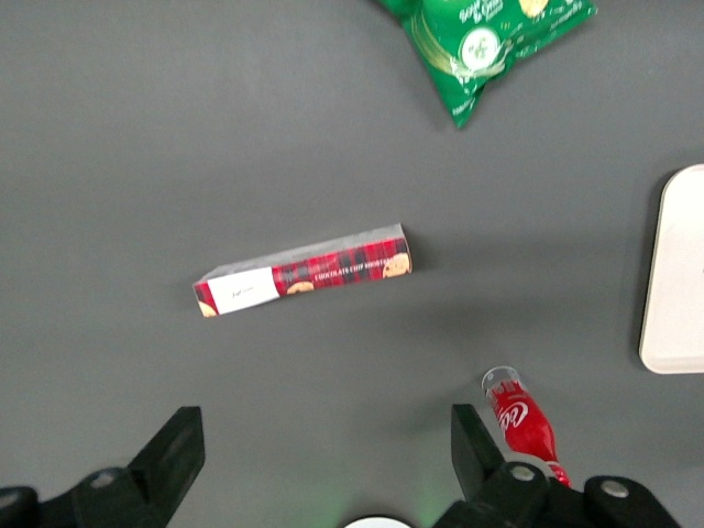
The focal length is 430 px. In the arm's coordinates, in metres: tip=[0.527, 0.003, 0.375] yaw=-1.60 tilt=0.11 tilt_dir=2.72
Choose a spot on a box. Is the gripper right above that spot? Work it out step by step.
Box: at (303, 270)
Going straight down, the gripper lands at: (354, 242)
Offset right in the image ≈ -0.053 m
Offset up in the image ≈ -0.025 m
Image right, in the arm's axes = (cos(yaw), sin(yaw)) = (cos(-1.60), sin(-1.60)) = (-0.029, -1.000)
Image up, in the arm's axes = (-sin(yaw), cos(yaw)) = (1.000, -0.029)
Move = offset right * image right + offset up * image up = -0.053 * (-0.029, -1.000) + (-0.025) * (1.000, -0.029) = (-0.023, 0.054) m
Target = tip + move = (0.527, 0.003) + (-0.023, 0.054) = (0.504, 0.057) m
Length of the move = sqrt((-0.023)^2 + 0.054^2) = 0.059 m
Lined up (within 0.02 m)? 0.059 >= 0.02, so no
